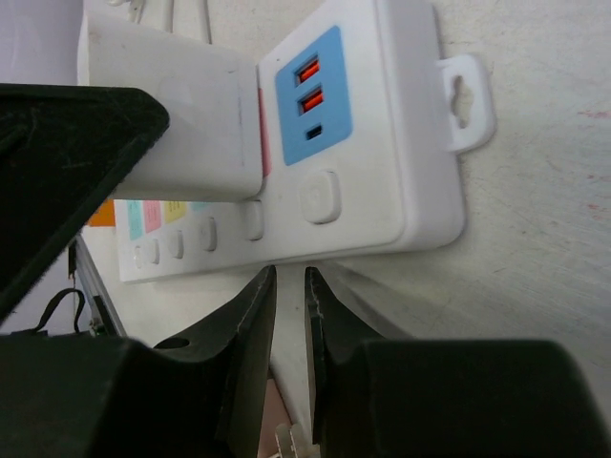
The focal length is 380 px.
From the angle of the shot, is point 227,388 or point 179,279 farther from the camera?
point 179,279

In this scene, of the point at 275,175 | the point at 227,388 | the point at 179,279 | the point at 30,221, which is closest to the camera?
the point at 227,388

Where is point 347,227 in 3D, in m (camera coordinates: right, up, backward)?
(0.012, 0.002, -0.108)

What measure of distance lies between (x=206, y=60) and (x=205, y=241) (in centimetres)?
8.3

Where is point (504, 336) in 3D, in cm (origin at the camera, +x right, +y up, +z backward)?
(5.6, -2.8, -10.4)

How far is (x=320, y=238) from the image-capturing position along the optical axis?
0.12m

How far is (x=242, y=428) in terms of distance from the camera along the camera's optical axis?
7.6 cm

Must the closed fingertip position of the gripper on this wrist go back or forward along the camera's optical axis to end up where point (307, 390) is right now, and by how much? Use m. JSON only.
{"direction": "forward", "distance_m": 0.025}

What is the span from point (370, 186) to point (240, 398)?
2.40 inches

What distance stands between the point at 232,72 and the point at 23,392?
0.13 m

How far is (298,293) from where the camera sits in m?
0.18

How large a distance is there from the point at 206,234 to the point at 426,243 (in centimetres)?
11.0

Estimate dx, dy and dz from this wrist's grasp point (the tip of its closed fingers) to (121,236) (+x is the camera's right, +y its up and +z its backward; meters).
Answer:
(-0.147, 0.015, -0.160)

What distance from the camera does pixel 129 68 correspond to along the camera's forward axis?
0.369 feet

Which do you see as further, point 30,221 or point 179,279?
point 179,279

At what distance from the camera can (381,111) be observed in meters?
0.10

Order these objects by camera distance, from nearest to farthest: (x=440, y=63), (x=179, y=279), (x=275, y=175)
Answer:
(x=440, y=63)
(x=275, y=175)
(x=179, y=279)

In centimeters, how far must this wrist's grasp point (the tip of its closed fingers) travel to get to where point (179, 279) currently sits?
17.5

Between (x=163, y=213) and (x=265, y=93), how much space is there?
0.12 metres

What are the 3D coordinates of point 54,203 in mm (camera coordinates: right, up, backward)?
(-62, 8, -91)

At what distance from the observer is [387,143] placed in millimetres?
95

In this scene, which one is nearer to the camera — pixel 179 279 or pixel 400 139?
pixel 400 139

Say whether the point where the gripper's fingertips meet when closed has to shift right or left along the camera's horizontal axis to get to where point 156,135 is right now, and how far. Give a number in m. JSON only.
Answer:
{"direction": "left", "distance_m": 0.038}

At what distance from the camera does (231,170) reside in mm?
130

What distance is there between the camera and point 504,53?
0.10 metres

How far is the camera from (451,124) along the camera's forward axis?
10.8 centimetres
